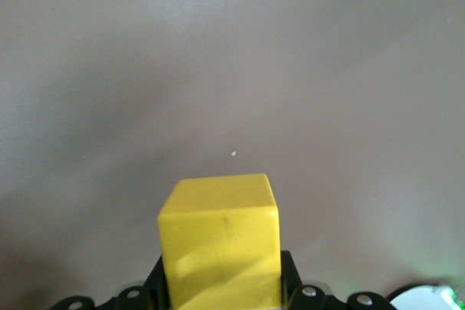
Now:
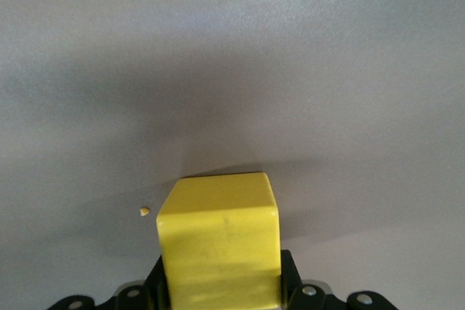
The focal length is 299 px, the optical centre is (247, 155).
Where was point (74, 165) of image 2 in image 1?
[199, 145]
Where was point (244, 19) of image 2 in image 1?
[254, 57]
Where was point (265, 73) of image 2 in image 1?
[269, 75]
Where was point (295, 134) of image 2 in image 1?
[289, 95]
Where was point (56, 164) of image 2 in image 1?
[192, 147]
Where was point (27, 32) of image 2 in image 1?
[170, 95]
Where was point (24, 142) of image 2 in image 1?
[176, 142]
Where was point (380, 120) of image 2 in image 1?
[324, 75]
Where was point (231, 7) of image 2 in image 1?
[247, 54]
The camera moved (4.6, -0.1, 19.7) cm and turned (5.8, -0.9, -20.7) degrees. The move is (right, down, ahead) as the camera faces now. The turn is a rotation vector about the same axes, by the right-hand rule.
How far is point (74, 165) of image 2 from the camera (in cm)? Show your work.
Same point in image 1: (199, 145)
Lens distortion: small
With the camera's turn undone = (199, 145) rotated by (-5.8, 0.9, 20.7) degrees = (205, 159)
Shift in x = 205 - 74 = 131 px
Pixels from centre = 205 - 247 = -42 px
Depth = (focal length * move right - pixels from centre * move ahead) / shift = (299 * 4.6 - (-42) * 19.7) / 131 = (1375.4 - (-827.4)) / 131 = 2202.8 / 131 = 16.8 cm
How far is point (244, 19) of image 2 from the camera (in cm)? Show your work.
Same point in image 1: (254, 57)
Lens distortion: small
With the camera's turn undone = (254, 57) rotated by (-5.8, 0.9, 20.7) degrees = (286, 98)
Shift in y = 98 - 19 = 79 px
Pixels from centre = 98 - 155 = -57 px
Depth = (focal length * move down - pixels from centre * move ahead) / shift = (299 * (-0.1) - (-57) * 19.7) / 79 = (-29.9 - (-1122.9)) / 79 = 1093 / 79 = 13.8 cm
